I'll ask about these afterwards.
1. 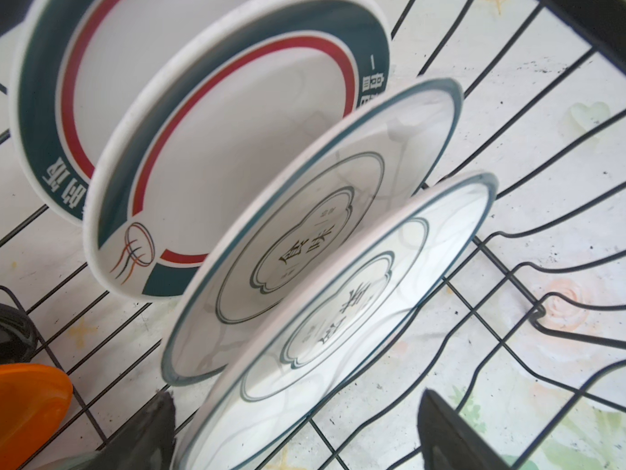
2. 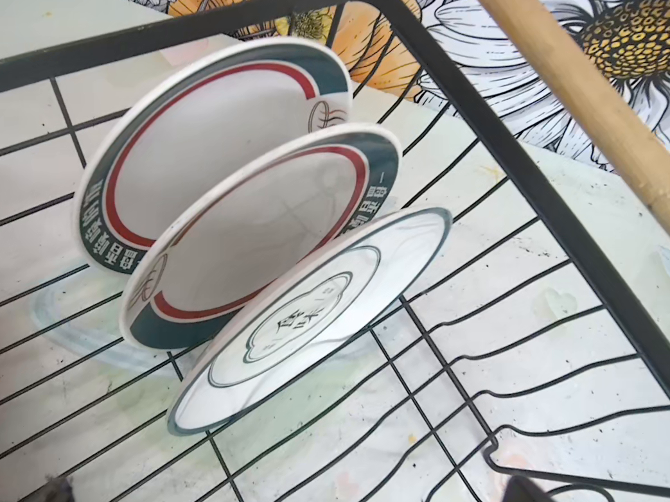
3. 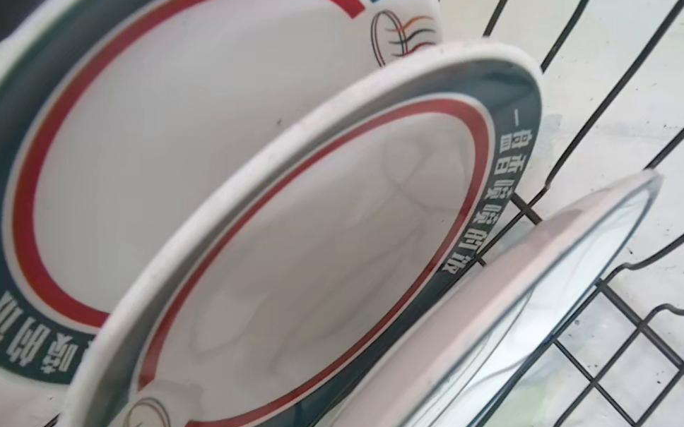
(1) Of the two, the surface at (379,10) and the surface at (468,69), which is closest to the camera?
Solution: the surface at (468,69)
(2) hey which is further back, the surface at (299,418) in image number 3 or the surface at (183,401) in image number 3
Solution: the surface at (299,418) in image number 3
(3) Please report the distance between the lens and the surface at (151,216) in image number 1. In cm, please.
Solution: 12.6 cm
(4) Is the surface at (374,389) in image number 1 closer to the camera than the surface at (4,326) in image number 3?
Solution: no
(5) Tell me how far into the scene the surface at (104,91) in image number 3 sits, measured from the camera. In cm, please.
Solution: 12.9 cm
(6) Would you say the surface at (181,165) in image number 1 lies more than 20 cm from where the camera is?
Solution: no
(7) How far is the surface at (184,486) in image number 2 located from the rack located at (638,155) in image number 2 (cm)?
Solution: 29.4 cm
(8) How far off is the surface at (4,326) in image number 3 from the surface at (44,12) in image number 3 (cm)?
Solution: 7.8 cm
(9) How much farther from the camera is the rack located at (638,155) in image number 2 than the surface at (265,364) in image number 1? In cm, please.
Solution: 8.3 cm
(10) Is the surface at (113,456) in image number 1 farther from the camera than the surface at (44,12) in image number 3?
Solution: no
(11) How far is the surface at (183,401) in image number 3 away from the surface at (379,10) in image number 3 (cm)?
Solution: 12.4 cm
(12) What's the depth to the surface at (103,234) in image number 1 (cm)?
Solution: 11.0 cm
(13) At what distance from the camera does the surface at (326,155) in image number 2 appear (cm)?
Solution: 21.0 cm
